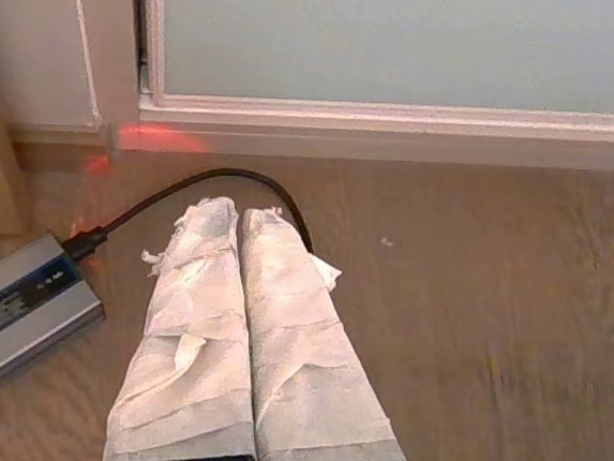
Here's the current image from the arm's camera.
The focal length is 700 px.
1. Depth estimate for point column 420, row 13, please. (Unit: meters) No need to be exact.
0.70 m.
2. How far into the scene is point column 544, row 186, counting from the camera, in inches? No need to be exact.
Roughly 36 in from the viewpoint.
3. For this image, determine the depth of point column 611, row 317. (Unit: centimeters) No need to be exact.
I'd say 84 cm.
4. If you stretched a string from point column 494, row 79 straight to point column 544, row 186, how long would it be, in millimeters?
Around 175 mm.
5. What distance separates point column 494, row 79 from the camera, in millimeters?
Somewhere near 797 mm.
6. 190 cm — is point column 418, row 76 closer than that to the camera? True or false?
True.
